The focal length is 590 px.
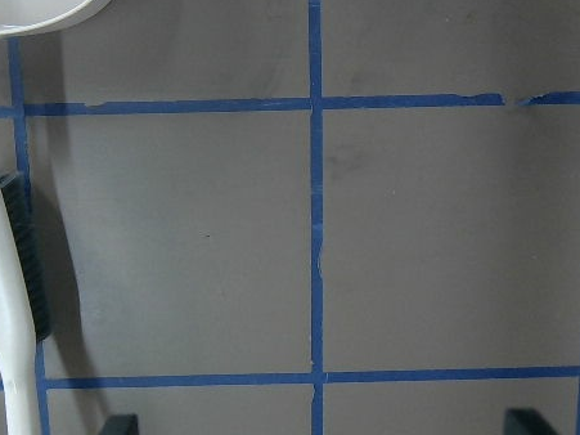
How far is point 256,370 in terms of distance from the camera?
526 millimetres

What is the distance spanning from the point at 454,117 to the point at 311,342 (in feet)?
0.744

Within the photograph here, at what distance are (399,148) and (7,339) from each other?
0.347m

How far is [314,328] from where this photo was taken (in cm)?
52.1

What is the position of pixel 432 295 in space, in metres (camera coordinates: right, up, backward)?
(0.123, -0.067, -0.518)

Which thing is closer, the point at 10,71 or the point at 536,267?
the point at 10,71

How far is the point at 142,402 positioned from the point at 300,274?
0.598 ft

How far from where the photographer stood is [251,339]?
1.710 ft

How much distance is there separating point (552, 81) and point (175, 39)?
0.309 metres

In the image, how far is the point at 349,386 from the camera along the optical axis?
0.531 m

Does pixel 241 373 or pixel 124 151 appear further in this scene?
pixel 241 373

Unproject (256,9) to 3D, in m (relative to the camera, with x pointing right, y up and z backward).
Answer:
(-0.027, 0.166, -0.472)

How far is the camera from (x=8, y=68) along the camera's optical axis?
0.476 metres

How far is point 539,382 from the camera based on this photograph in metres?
0.534

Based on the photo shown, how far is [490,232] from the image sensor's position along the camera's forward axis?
50.9 cm

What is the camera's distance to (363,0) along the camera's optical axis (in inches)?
18.60

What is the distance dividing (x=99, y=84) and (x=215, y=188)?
0.126 m

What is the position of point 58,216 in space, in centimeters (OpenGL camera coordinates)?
(-19.5, 0.1, -49.8)

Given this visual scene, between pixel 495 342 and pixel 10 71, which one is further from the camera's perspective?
pixel 495 342

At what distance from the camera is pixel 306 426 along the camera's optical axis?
1.761 ft

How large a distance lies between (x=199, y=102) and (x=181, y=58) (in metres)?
0.038
